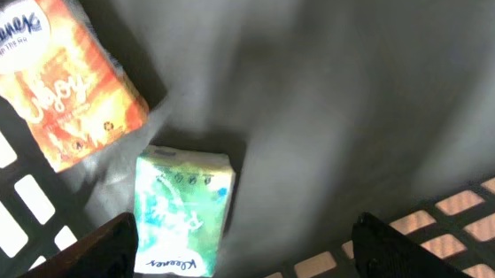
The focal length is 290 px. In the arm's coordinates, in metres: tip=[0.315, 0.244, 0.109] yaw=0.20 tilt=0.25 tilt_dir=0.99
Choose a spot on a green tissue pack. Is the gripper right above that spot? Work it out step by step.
Green tissue pack: at (184, 177)
Spot straight below the gripper: (215, 142)
Gap right in the image ≈ -0.019 m
Gap up in the image ≈ -0.010 m
Image right, in the arm's axes = (cos(yaw), sin(yaw)) = (cos(0.20), sin(0.20)) = (0.980, 0.199)
Image up, in the arm's axes = (-sin(yaw), cos(yaw)) = (-0.199, 0.980)
Move = gap right · image right + gap up · image up = -0.019 · (0.980, 0.199) + (-0.010) · (-0.199, 0.980) = (-0.017, -0.014) m
Target = tip + move = (0.315, 0.244) + (-0.017, -0.014) = (0.298, 0.230) m
Distance to move = √((-0.017)² + (-0.014)²) = 0.022 m
Lined up (within 0.02 m)? 0.022 ≥ 0.02, so no
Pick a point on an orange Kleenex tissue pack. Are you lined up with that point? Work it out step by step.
Orange Kleenex tissue pack: at (31, 50)
Spot straight below the gripper: (215, 142)
Gap right in the image ≈ -0.082 m
Gap up in the image ≈ 0.057 m
Image right, in the arm's axes = (cos(yaw), sin(yaw)) = (cos(0.20), sin(0.20)) = (0.980, 0.199)
Image up, in the arm's axes = (-sin(yaw), cos(yaw)) = (-0.199, 0.980)
Move = gap right · image right + gap up · image up = -0.082 · (0.980, 0.199) + 0.057 · (-0.199, 0.980) = (-0.092, 0.040) m
Target = tip + move = (0.315, 0.244) + (-0.092, 0.040) = (0.223, 0.284) m
Distance to move = √((-0.092)² + 0.040²) = 0.100 m
Lined up (within 0.02 m)? 0.100 ≥ 0.02, so no
